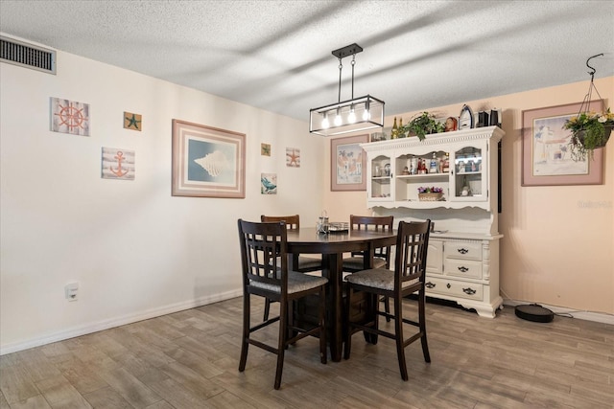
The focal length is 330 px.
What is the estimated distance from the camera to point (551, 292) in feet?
11.0

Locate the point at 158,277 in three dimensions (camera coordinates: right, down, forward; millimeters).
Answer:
(-1442, 709, 3234)

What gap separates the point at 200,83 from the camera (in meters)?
3.36

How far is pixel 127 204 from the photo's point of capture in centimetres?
301

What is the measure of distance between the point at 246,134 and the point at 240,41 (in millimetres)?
1604

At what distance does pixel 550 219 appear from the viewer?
336cm

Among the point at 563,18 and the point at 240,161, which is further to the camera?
the point at 240,161

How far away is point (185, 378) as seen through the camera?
204cm

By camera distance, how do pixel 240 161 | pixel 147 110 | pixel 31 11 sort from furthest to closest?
pixel 240 161
pixel 147 110
pixel 31 11

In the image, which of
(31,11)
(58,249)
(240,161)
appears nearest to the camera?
(31,11)

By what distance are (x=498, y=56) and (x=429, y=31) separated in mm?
800

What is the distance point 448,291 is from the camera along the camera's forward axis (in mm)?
3486

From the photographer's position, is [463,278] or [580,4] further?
[463,278]

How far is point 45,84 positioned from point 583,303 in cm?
508

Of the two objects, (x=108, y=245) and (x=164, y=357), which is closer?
(x=164, y=357)

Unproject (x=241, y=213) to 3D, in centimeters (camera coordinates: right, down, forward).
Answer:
(-78, 10, 396)

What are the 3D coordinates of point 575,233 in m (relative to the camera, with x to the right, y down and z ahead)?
(2.61, 0.28, 3.23)

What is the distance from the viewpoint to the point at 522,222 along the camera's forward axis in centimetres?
353

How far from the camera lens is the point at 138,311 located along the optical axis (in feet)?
10.1

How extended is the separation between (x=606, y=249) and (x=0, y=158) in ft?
16.6

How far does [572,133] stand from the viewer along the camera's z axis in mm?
3004

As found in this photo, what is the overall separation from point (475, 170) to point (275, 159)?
2.37 m

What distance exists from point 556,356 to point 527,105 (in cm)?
245
